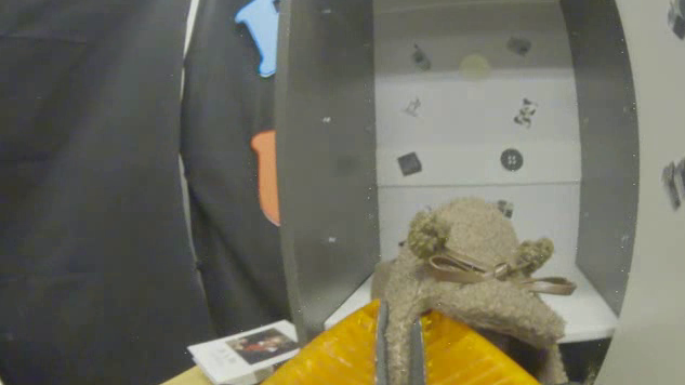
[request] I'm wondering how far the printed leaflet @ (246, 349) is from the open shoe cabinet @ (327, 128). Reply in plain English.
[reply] The distance from the open shoe cabinet @ (327, 128) to the printed leaflet @ (246, 349) is 51.8 cm.
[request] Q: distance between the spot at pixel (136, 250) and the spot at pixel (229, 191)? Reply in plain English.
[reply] The actual distance between the spot at pixel (136, 250) and the spot at pixel (229, 191) is close to 34.9 cm.
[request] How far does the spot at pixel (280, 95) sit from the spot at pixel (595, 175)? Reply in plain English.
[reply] Taking depth into account, the spot at pixel (595, 175) and the spot at pixel (280, 95) are 42.4 cm apart.
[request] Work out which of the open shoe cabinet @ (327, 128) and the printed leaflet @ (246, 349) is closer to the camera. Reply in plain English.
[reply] The nearer to the camera, of the open shoe cabinet @ (327, 128) and the printed leaflet @ (246, 349), is the open shoe cabinet.
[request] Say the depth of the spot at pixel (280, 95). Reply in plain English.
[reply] The camera is separated from the spot at pixel (280, 95) by 35.3 cm.
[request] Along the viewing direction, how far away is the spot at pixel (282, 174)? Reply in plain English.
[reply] The estimated depth of the spot at pixel (282, 174) from the camera is 35.5 cm.
